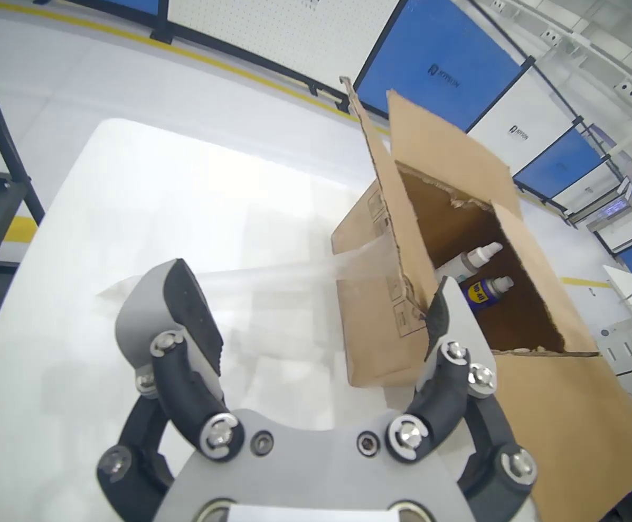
- Which object has the greater depth, the spot at (x=175, y=96) or the spot at (x=113, y=473)?
- The spot at (x=175, y=96).
- What's the range from the camera to the spot at (x=369, y=12), in metres?
- 1.73 m.
- Checking: how far is the spot at (x=341, y=233) from my camera right now, in metres?
- 0.39 m.
